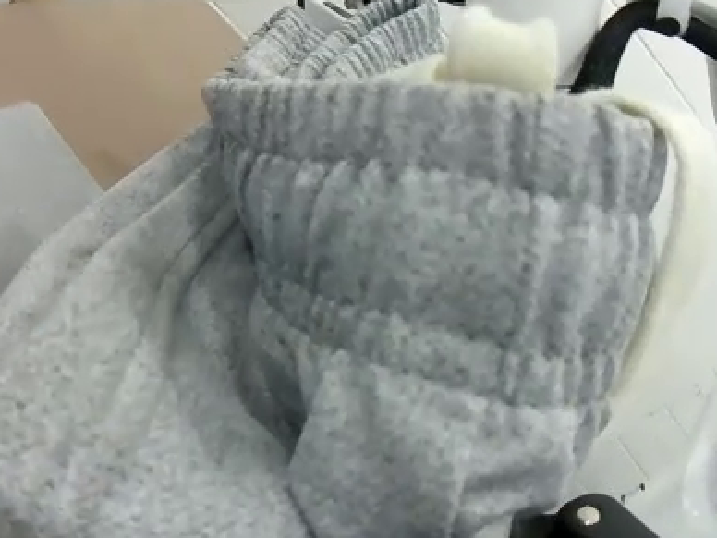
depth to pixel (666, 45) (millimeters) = 1665
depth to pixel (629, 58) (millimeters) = 1687
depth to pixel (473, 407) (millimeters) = 87
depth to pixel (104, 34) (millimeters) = 464
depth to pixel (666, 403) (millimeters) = 1888
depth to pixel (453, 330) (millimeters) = 88
